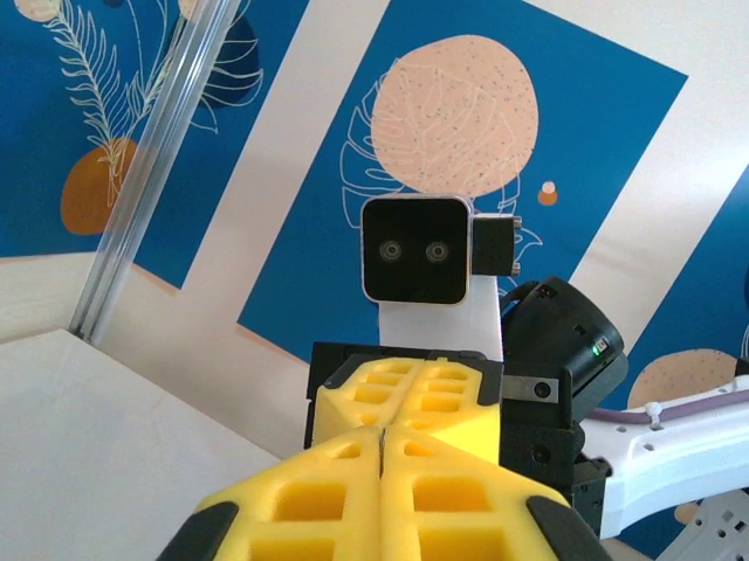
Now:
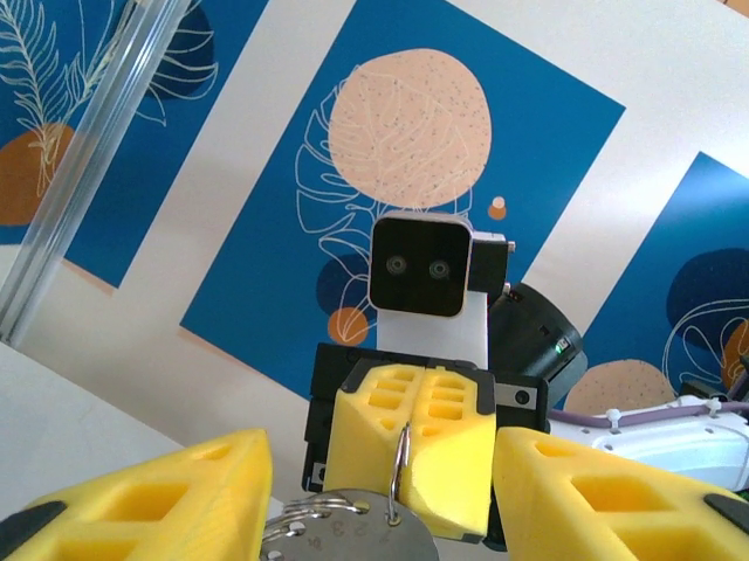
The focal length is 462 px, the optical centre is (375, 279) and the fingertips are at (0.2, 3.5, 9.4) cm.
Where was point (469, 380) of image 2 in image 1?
[473, 370]
